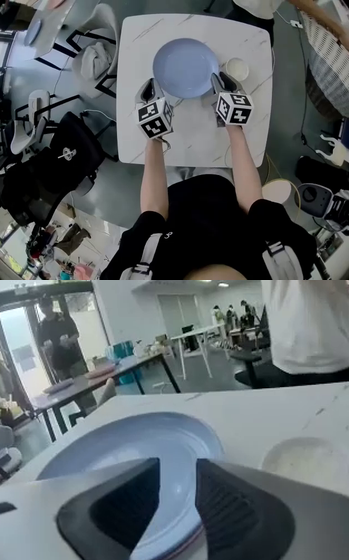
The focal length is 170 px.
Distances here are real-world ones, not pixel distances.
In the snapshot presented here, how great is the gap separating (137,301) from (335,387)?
17.996 ft

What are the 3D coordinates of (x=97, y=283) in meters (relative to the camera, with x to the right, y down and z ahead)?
(-2.042, -3.347, 3.162)

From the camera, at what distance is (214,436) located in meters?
0.224

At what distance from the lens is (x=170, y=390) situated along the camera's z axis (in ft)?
8.558

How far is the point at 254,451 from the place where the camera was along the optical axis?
0.753 ft

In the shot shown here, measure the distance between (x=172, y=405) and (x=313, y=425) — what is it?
0.294 meters

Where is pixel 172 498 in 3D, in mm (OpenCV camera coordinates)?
(-3, 95, 205)

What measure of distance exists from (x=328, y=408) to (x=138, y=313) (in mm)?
5391

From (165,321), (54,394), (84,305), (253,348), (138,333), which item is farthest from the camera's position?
(165,321)

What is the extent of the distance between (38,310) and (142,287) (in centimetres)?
305.2

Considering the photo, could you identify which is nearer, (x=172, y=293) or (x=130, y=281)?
(x=130, y=281)

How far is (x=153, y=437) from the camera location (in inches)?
11.84

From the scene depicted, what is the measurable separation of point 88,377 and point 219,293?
6.485m

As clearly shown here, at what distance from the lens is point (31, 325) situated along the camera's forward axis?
8.398 feet

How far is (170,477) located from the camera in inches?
9.21

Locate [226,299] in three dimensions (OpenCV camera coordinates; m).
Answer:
(2.055, -4.545, 5.196)

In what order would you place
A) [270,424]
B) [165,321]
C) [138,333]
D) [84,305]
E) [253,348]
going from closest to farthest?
[270,424] → [253,348] → [84,305] → [138,333] → [165,321]

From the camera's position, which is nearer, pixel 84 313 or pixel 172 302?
pixel 84 313

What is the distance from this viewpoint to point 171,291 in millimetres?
5141

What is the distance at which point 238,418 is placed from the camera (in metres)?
0.301

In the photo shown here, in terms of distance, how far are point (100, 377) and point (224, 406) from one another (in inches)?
39.76

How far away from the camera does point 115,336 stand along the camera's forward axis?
3.970 meters

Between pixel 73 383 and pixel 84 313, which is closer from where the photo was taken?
pixel 73 383
